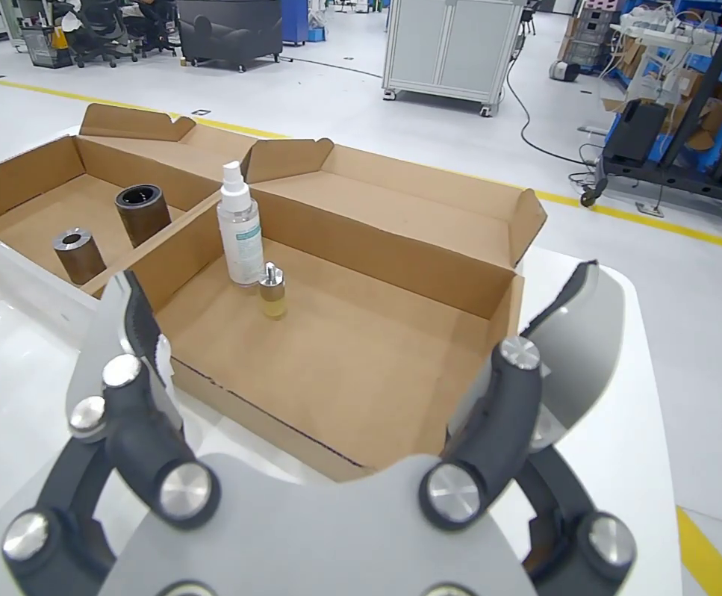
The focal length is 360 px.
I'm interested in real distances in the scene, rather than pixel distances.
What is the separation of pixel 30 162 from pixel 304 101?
2.742 metres

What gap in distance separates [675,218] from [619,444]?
202.9 cm

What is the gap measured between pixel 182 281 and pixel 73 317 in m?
0.122

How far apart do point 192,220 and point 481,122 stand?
2777 mm

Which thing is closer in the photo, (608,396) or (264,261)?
(608,396)

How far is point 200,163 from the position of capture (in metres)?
0.484

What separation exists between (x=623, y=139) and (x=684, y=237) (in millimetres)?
544

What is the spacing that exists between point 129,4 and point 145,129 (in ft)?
15.399

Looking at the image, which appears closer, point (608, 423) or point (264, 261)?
point (608, 423)

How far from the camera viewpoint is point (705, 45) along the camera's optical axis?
1.472 meters

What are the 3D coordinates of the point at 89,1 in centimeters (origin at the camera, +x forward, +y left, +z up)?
(293.4, 281.7, 303.7)

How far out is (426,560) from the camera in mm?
57

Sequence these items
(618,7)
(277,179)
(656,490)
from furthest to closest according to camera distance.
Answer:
(618,7), (277,179), (656,490)

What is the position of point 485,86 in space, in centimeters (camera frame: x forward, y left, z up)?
(266.6, -99.2, 168.3)

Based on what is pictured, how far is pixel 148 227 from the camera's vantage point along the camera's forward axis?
0.384 m

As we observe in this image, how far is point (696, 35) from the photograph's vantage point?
1.439 metres

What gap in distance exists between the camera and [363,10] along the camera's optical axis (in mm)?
6295

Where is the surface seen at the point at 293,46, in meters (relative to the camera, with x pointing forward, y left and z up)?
(4.555, 0.980, 3.595)

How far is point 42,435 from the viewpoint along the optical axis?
27.5 cm

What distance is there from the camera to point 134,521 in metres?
0.247

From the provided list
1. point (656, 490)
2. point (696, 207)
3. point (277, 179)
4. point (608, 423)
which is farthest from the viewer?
point (696, 207)

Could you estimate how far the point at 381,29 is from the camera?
5833mm

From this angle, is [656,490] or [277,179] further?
[277,179]
